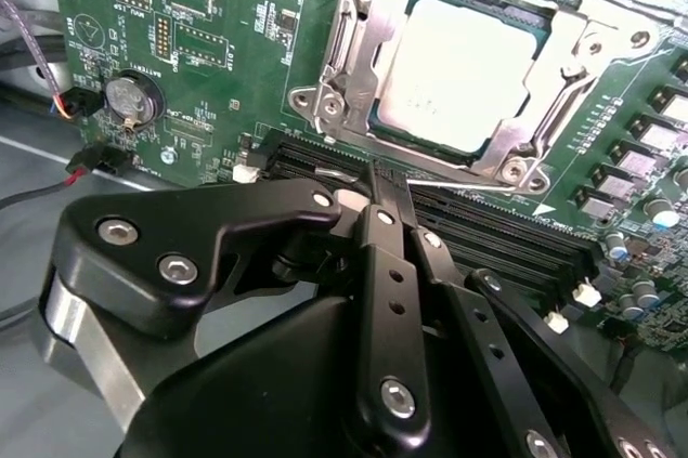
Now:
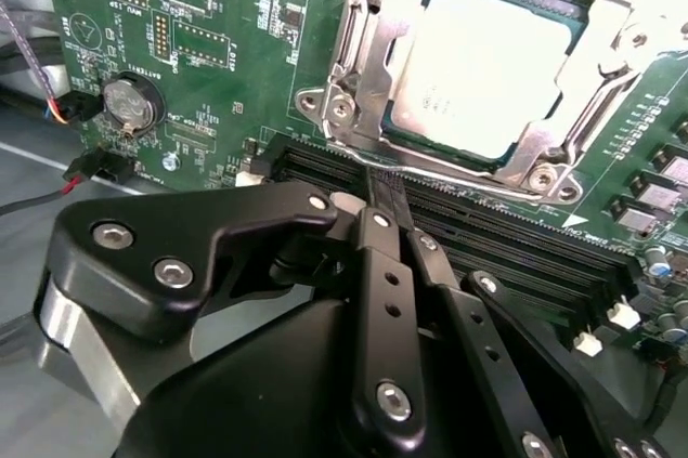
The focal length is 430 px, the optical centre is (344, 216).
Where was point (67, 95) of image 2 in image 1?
[70, 92]
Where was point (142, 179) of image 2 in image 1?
[140, 172]
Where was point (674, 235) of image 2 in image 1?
[630, 222]
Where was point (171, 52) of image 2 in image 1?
[172, 52]
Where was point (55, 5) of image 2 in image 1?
[60, 6]
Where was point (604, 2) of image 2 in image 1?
[564, 15]
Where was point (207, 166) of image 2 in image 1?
[204, 159]
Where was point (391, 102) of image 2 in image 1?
[378, 100]
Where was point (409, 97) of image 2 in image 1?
[393, 96]
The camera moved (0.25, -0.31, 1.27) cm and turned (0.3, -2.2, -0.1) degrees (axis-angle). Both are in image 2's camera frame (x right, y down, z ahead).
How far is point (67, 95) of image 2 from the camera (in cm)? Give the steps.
In image 1: (70, 92)
Lens distortion: small
With the camera's turn undone = (70, 92) rotated by (-0.3, 2.2, 0.1) degrees = (93, 97)
Disparity in x = 93 - 67 = 26 px
Pixels from centre = 93 - 344 = -251 px
Depth = (focal length · move right - pixels from centre · move ahead) / disparity = (430 · 0.25 - (-251) · 1.27) / 26 = (107.5 - (-318.77)) / 26 = 426.27 / 26 = 16.4 cm
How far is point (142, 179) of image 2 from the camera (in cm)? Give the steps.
In image 1: (140, 172)
Lens distortion: small
With the camera's turn undone = (140, 172) rotated by (-0.3, 2.2, 0.1) degrees = (160, 175)
Disparity in x = 160 - 142 = 18 px
Pixels from centre = 160 - 344 = -184 px
Depth = (focal length · move right - pixels from centre · move ahead) / disparity = (430 · 0.25 - (-184) · 1.27) / 18 = (107.5 - (-233.68)) / 18 = 341.18 / 18 = 19.0 cm
